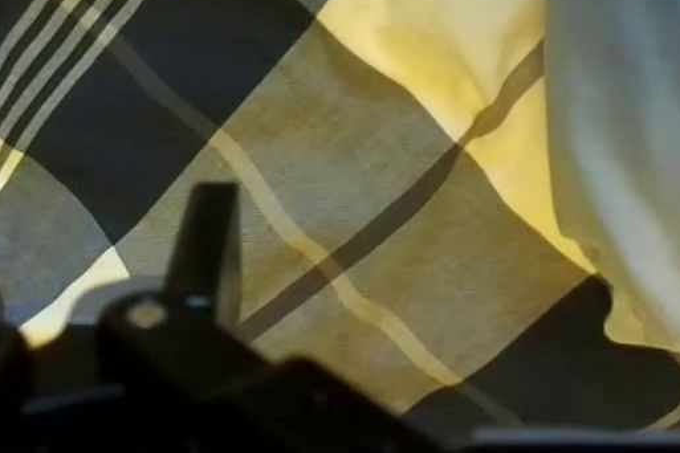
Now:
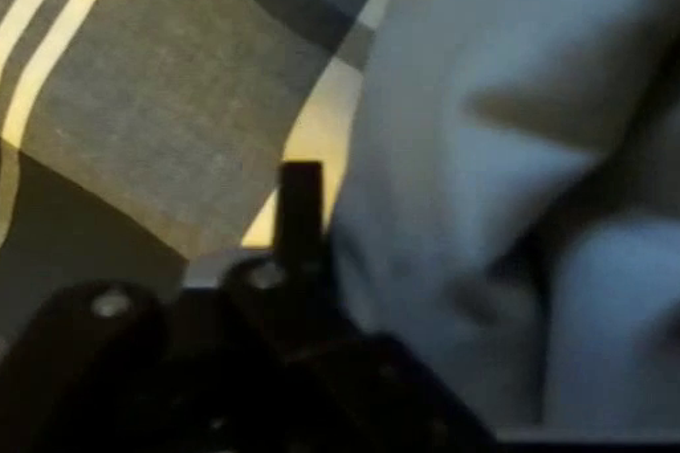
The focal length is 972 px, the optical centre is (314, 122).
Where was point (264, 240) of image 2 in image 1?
out of view
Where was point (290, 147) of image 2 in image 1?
out of view
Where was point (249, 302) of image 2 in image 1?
on the gripper
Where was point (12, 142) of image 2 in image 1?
out of view
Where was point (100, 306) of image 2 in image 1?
on the gripper
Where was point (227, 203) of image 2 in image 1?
out of view
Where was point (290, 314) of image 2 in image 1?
on the gripper
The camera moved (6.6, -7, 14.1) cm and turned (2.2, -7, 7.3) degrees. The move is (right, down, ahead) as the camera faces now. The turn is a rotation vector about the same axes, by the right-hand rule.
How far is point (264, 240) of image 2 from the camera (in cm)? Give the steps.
Match in image 1: out of view, so can't triangulate
Depth ≈ 23.0 cm
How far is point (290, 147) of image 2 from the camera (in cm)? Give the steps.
Match in image 1: out of view, so can't triangulate
Depth ≈ 21.7 cm
